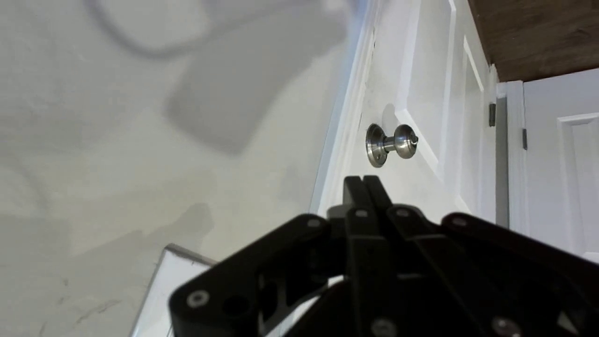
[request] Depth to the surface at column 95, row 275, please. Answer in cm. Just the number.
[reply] 21
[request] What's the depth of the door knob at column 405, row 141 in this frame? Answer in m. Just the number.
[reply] 0.51
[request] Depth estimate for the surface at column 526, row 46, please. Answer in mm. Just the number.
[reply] 1455
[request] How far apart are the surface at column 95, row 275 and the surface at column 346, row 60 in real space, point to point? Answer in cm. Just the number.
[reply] 40
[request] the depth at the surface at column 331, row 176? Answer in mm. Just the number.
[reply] 401
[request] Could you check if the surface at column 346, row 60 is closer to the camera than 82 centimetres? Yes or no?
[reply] Yes
